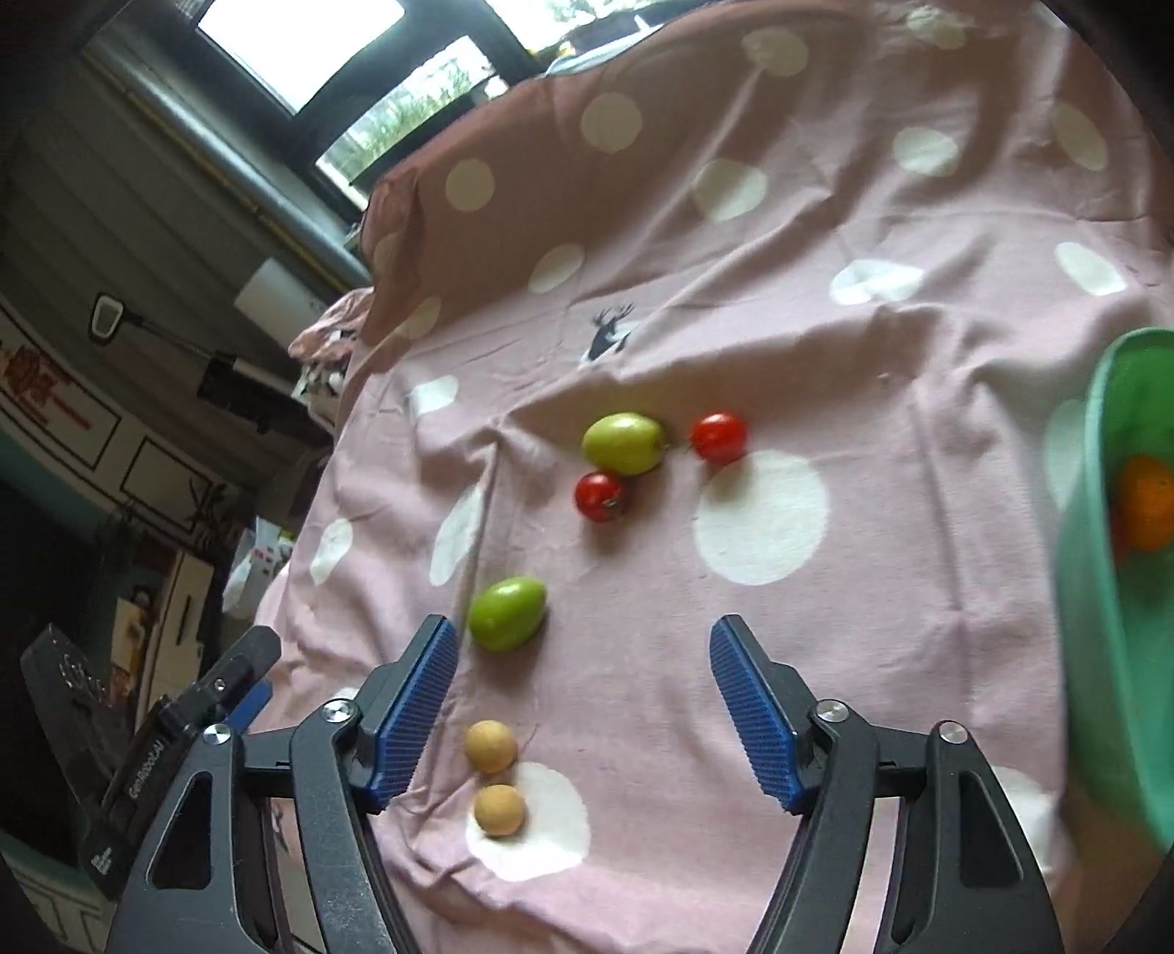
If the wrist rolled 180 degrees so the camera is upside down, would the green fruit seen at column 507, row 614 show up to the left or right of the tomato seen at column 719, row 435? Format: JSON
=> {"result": "right"}
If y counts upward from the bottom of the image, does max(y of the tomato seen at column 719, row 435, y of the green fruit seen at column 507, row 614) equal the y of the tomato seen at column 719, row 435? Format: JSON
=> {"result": "yes"}
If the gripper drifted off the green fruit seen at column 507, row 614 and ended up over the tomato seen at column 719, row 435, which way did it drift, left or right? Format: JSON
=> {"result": "right"}
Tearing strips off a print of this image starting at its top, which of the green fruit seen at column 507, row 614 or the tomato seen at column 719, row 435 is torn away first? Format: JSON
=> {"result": "the tomato"}
